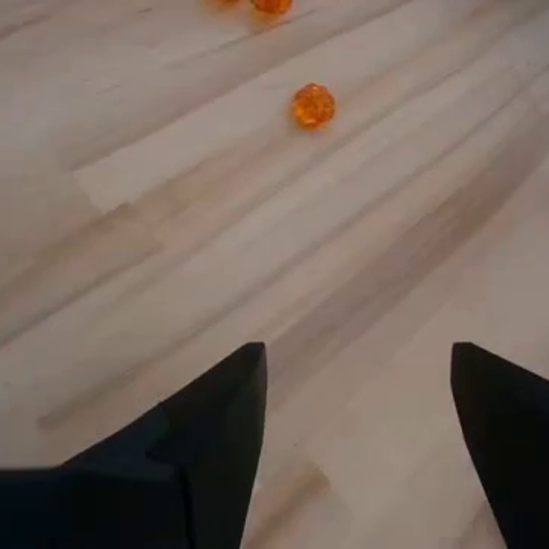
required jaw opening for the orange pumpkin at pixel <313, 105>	1.0 inches
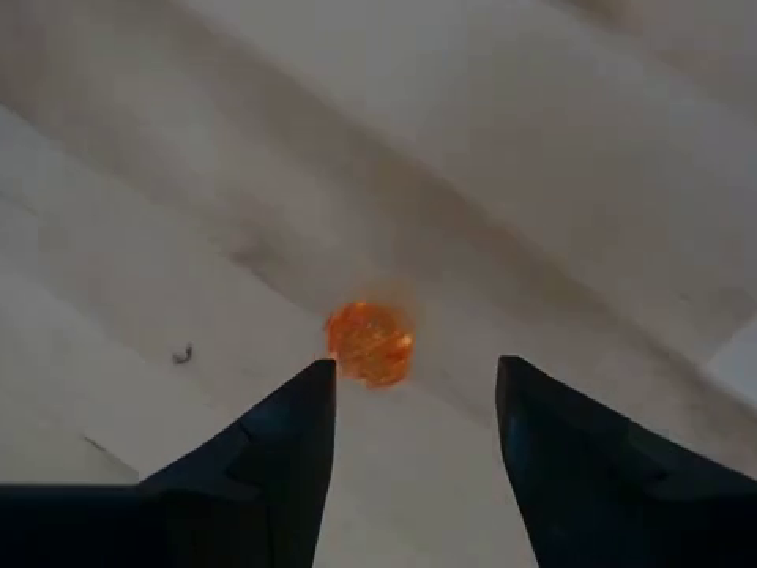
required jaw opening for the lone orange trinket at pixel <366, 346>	0.9 inches
